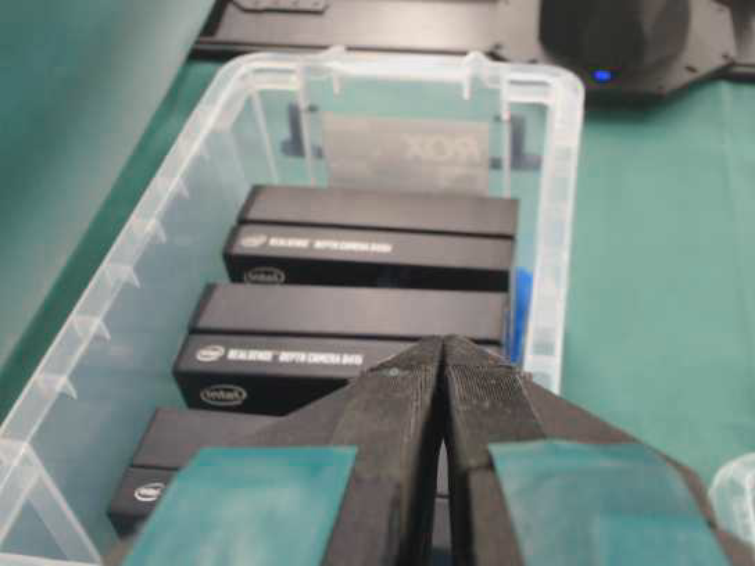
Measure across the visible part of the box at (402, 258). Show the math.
Actual size ≈ 13.5 cm
Edge pixels: (224, 252), (511, 262)
Size in pixels = √((511 - 224)² + (262 - 252)²) = 287 px
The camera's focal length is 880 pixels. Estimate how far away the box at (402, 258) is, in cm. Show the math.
Distance from the camera = focal length · actual size / size in pixels = 880 · 13.5 / 287 = 41.4 cm
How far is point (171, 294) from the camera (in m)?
0.392
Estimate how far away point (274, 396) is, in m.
0.375
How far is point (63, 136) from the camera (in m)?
0.572
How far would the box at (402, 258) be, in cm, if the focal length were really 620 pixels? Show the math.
Distance from the camera = focal length · actual size / size in pixels = 620 · 13.5 / 287 = 29.2 cm
